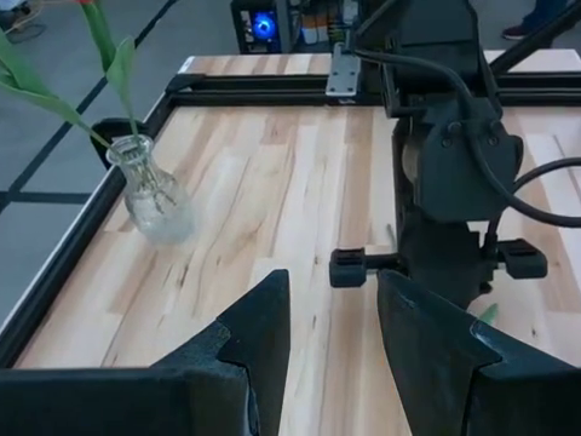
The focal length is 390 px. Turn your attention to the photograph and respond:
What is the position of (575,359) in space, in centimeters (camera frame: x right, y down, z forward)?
(26.5, 13.1, 35.4)

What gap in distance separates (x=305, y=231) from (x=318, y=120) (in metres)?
0.237

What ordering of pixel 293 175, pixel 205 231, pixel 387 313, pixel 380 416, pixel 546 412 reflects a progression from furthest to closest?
1. pixel 293 175
2. pixel 205 231
3. pixel 380 416
4. pixel 387 313
5. pixel 546 412

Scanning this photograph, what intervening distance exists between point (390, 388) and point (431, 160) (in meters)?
0.223

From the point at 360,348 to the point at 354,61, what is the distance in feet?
1.765

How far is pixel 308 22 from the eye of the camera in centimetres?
227.2

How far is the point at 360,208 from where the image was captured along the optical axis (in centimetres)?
50.8

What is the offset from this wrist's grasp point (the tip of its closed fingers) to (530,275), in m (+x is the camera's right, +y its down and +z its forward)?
(0.183, 0.027, 0.203)

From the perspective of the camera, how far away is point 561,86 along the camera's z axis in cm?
62.0

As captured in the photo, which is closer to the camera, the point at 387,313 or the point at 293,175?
the point at 387,313

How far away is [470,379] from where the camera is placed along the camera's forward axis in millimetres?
58

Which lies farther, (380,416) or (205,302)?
(205,302)

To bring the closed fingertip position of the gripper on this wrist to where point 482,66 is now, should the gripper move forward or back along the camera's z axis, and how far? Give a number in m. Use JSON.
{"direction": "forward", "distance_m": 0.172}

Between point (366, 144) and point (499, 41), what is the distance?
2.490 meters

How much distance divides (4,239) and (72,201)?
0.317 meters

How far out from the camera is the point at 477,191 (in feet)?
0.812

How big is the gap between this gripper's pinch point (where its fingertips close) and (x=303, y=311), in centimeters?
31.9

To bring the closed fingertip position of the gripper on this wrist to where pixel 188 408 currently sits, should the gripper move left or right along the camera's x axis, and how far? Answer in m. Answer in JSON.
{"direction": "left", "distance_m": 0.022}

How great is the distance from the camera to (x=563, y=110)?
59.8cm

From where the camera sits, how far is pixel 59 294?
466mm

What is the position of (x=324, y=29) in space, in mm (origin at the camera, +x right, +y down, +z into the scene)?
(197, -1068, 2221)

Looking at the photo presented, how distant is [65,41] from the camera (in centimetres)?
316.6

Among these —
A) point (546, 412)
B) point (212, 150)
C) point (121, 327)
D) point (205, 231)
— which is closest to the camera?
point (546, 412)

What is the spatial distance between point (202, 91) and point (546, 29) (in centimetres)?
54.8

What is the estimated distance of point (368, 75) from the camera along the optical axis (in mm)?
655

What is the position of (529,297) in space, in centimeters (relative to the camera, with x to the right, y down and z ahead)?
(24.9, 8.3, 39.9)
